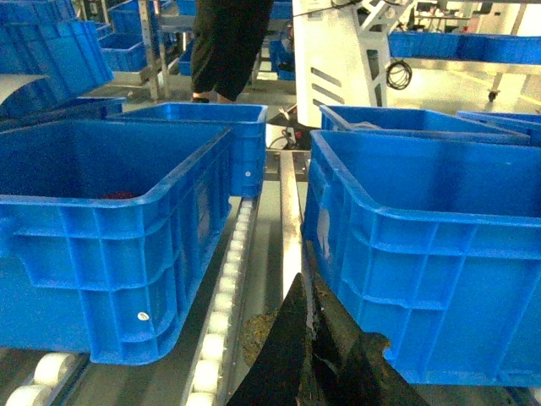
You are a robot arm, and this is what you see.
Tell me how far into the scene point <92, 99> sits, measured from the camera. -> about 984 mm
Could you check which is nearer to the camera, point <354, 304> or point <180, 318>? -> point <354, 304>
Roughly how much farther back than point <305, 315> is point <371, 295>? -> about 185 mm
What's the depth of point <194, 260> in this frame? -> about 429 mm
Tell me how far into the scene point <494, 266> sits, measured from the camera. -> about 252 mm
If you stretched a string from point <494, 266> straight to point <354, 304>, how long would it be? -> about 107 mm
